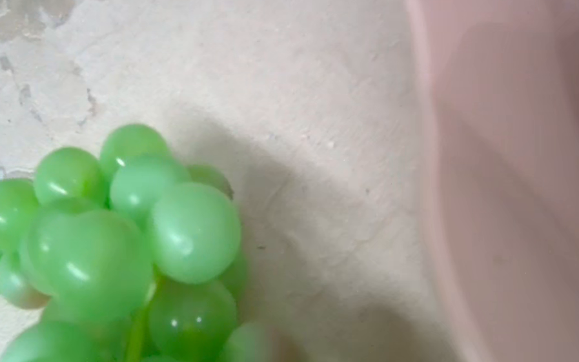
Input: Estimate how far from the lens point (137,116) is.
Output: Estimated at 5.8 inches.
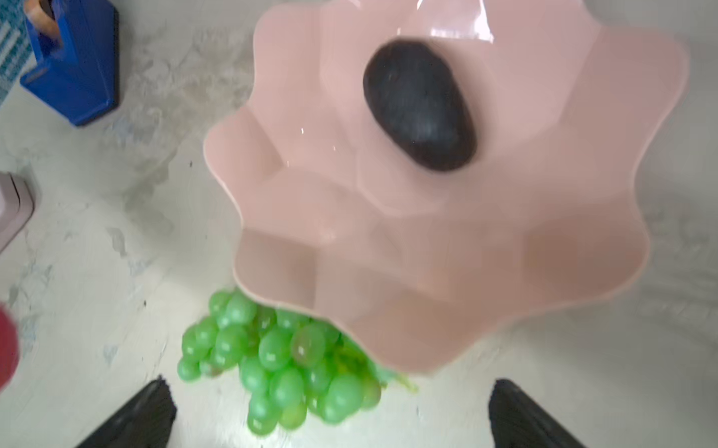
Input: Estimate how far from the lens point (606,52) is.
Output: Estimated at 7.4 inches.
